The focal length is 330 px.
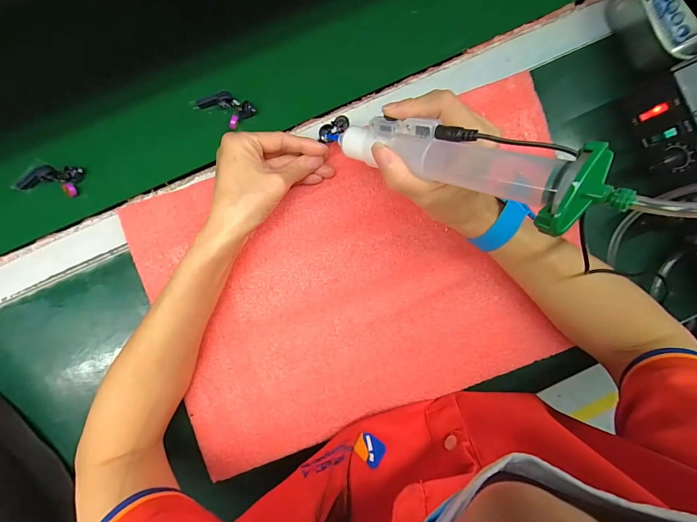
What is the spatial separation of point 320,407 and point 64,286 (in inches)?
10.52

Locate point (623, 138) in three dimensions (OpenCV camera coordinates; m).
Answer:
(0.267, -0.119, 0.318)

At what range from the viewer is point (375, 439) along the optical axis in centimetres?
27.3

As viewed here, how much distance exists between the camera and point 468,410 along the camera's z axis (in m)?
0.278

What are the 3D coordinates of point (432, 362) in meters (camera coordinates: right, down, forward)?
(0.079, 0.097, 0.309)

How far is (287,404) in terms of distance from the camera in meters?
0.305

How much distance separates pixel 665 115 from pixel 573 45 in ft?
0.367

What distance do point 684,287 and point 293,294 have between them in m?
0.377

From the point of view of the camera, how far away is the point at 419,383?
308 mm

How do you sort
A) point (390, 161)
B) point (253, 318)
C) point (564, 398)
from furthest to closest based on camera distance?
point (564, 398) > point (253, 318) > point (390, 161)

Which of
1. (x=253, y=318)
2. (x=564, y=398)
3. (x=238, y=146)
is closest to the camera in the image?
(x=238, y=146)

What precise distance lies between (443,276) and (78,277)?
0.348 m

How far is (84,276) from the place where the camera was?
310mm

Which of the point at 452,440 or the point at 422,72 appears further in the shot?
the point at 422,72

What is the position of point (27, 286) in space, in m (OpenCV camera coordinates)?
(-0.300, 0.024, 0.306)

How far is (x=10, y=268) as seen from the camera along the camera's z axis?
307 millimetres

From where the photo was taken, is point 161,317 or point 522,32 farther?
point 522,32

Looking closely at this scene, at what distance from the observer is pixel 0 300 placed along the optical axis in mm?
304

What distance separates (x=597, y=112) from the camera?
32.5 centimetres

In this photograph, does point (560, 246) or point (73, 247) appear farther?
point (73, 247)

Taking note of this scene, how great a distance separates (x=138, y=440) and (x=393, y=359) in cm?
21.6

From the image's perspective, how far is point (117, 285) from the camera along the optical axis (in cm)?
31.0

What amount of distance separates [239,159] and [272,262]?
0.099 metres
